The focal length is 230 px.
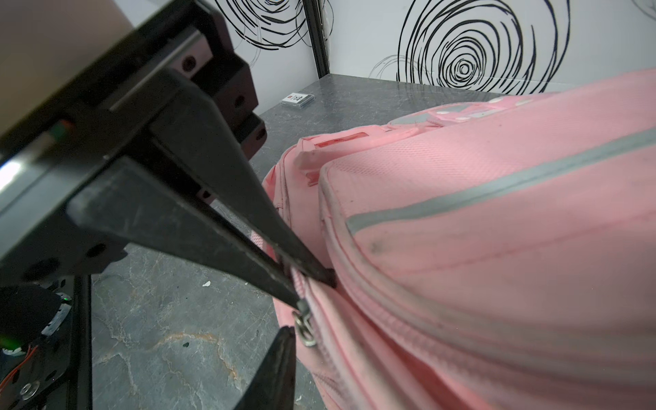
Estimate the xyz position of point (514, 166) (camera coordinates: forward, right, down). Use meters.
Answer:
(0.100, 0.085, -0.015)

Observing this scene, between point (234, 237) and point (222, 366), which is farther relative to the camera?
point (222, 366)

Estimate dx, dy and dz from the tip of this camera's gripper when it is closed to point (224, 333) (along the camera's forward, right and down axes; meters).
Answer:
(0.150, -0.101, 0.079)

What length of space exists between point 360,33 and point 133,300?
74.4cm

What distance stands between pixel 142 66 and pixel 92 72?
0.01 meters

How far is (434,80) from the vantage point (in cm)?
54.7

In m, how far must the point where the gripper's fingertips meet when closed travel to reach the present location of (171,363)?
0.23

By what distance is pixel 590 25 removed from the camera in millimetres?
342

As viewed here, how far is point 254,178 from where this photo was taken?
77 mm

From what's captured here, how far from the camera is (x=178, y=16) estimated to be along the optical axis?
78 mm

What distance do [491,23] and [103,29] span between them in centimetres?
58.5

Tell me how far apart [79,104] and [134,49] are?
23 millimetres

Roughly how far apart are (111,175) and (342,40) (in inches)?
30.79

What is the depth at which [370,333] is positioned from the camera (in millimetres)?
74

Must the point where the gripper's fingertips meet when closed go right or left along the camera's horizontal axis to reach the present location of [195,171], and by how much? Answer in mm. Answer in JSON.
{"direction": "left", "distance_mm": 38}

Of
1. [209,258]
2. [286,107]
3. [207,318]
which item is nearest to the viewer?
[209,258]

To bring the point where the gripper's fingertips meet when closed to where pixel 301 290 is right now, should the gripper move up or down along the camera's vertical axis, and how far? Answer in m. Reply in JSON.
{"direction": "up", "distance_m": 0.022}

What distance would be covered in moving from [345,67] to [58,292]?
79.9 cm

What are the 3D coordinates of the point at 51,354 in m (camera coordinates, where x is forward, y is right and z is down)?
(0.262, -0.308, 0.162)

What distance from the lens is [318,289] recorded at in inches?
3.18

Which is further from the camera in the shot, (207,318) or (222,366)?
(207,318)

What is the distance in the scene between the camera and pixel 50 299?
29.1 cm

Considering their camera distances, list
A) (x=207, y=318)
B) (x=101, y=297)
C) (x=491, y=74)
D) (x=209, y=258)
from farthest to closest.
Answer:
(x=491, y=74)
(x=101, y=297)
(x=207, y=318)
(x=209, y=258)

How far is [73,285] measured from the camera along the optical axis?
333 mm

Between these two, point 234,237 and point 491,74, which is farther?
point 491,74

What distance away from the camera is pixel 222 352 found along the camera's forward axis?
232mm

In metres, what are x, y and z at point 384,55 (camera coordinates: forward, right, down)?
(0.612, 0.173, -0.370)
